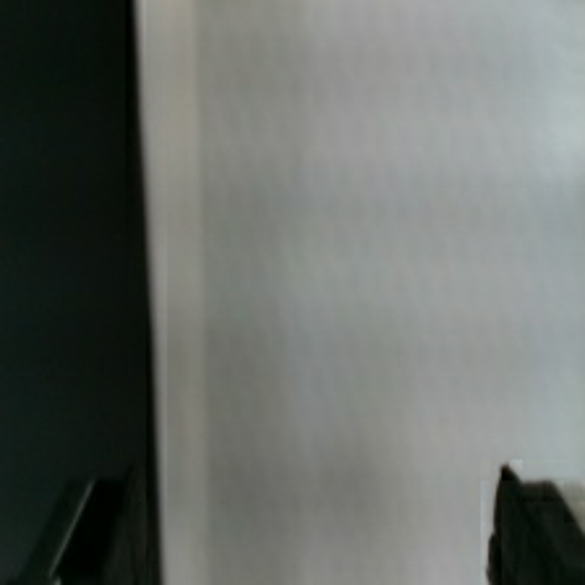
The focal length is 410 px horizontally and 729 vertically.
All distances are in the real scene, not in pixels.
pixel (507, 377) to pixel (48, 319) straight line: 148 mm
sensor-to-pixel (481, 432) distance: 138 mm
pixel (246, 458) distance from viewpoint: 137 mm
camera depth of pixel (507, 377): 135 mm
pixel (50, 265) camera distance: 128 mm
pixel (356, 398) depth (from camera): 135 mm
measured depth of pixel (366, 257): 129 mm
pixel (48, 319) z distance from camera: 130 mm
